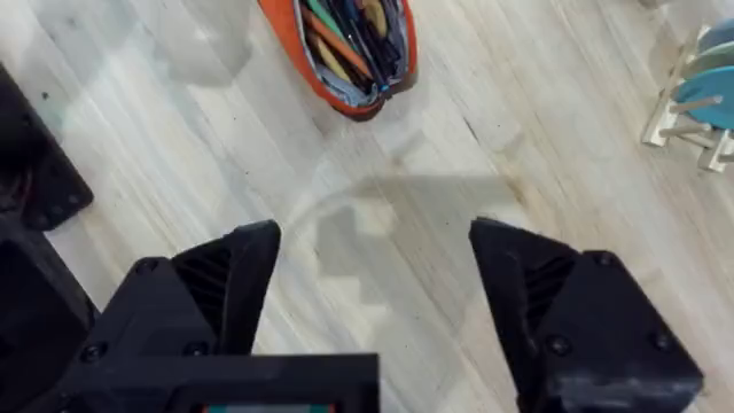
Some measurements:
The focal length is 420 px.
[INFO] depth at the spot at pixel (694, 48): 41.8 centimeters.
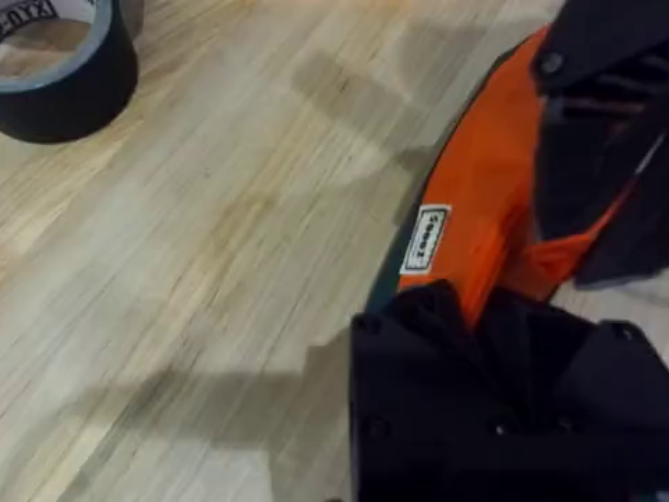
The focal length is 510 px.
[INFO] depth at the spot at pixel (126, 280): 26.6 centimeters.
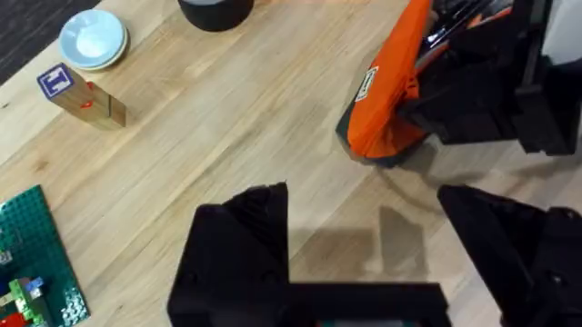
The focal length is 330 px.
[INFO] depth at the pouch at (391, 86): 29.4 centimeters.
